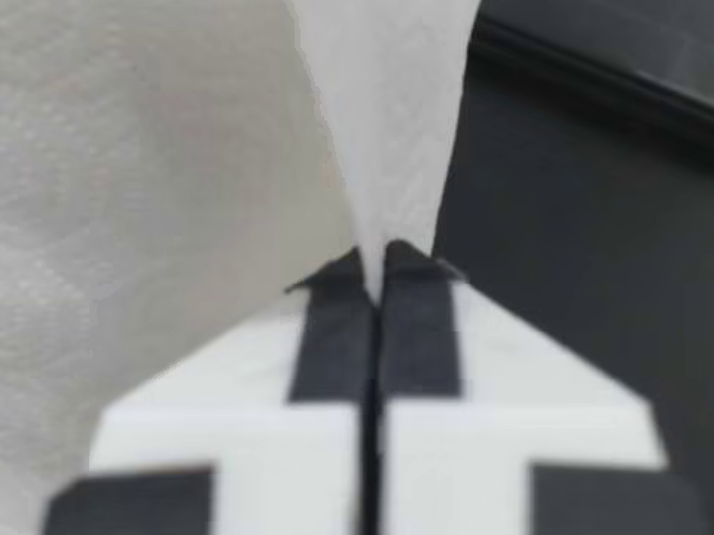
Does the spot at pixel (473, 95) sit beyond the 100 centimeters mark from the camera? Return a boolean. false
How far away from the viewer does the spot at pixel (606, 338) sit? approximately 46.8 centimeters
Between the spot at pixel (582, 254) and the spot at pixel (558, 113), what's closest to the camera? the spot at pixel (582, 254)
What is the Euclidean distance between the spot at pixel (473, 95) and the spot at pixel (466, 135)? approximately 4.6 centimeters
